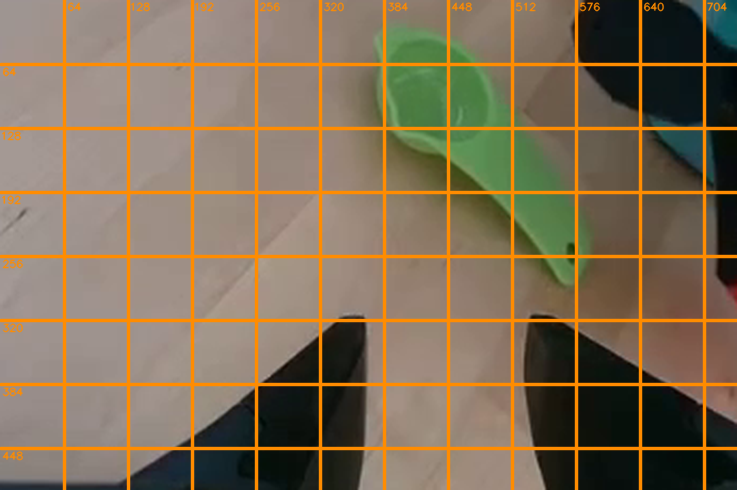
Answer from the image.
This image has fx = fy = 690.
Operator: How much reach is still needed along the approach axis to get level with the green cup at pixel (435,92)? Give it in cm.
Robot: Roughly 21.0 cm
